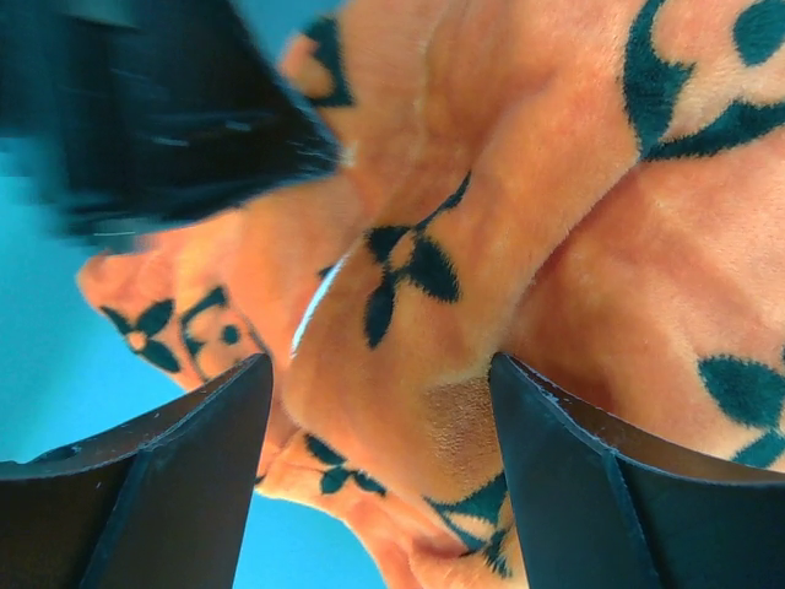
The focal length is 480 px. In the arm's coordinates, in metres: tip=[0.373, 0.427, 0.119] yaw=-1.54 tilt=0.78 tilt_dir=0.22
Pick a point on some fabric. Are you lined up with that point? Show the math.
Fabric: at (557, 190)
Where the gripper would land if lowered vertically: (382, 359)
Offset right in the image ≈ 0.048 m
Offset up in the image ≈ 0.049 m
Image right, in the arm's axes = (cos(yaw), sin(yaw)) = (cos(-1.54), sin(-1.54)) = (0.031, -1.000)
Image up, in the arm's axes = (-sin(yaw), cos(yaw)) = (1.000, 0.031)
Move = offset right × image right + offset up × image up = 0.048 × (0.031, -1.000) + 0.049 × (1.000, 0.031) = (0.050, -0.046) m
Goal = tip + move = (0.373, 0.427) + (0.050, -0.046) = (0.423, 0.381) m
Length of the move = √(0.050² + (-0.046)²) = 0.068 m
Lined up (within 0.02 m)? 0.068 ≥ 0.02, so no
